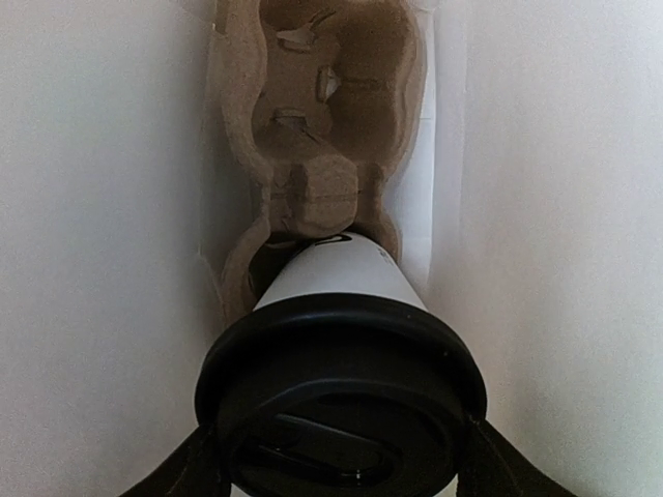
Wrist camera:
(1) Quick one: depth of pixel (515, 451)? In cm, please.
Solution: Depth: 6.4 cm.
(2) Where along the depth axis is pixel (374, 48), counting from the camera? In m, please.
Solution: Depth: 0.168 m.
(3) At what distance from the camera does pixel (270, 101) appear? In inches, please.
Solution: Maybe 7.0 in.
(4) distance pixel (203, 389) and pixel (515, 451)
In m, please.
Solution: roughly 0.080 m
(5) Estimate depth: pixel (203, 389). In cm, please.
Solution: Its depth is about 8.4 cm.
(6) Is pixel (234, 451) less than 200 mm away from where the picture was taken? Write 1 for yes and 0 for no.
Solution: 1
